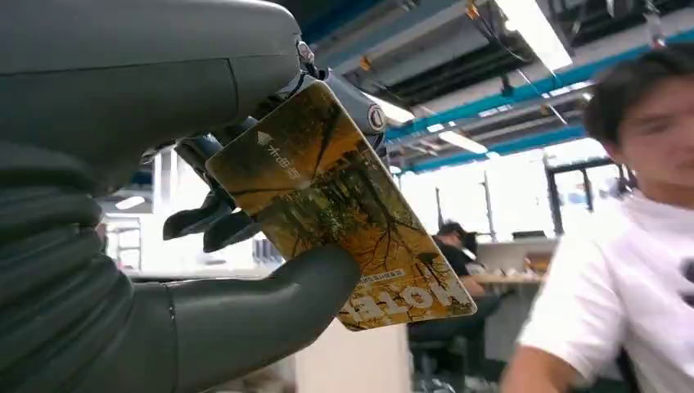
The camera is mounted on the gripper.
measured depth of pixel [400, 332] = 47 centimeters
